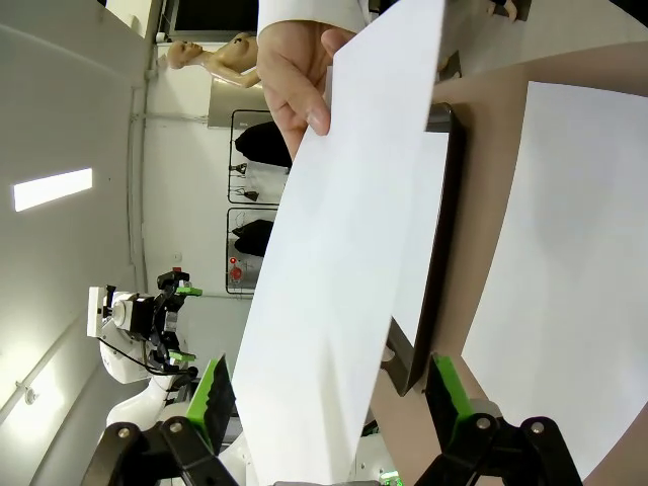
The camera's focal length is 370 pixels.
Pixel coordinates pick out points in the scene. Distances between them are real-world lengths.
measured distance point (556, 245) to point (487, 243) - 101 millimetres
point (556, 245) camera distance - 248 millimetres
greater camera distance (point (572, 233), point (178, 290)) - point (178, 290)
